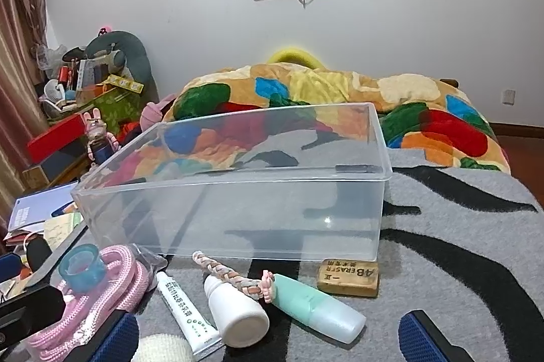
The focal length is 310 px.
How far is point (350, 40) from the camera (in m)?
1.414
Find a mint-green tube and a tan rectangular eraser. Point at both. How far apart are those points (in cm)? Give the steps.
Mint-green tube: pixel (318, 308), depth: about 17.5 cm
Tan rectangular eraser: pixel (348, 278), depth: about 19.4 cm
Gap across the image: about 2.7 cm
Depth gap = 19.4 - 17.5 = 1.9 cm
Total distance = sqrt(gap across the image^2 + depth gap^2) = sqrt(2.7^2 + 1.9^2) = 3.3 cm
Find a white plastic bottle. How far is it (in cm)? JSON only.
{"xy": [235, 313], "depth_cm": 16.5}
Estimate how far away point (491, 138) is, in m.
0.568
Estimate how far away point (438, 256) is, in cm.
20.3
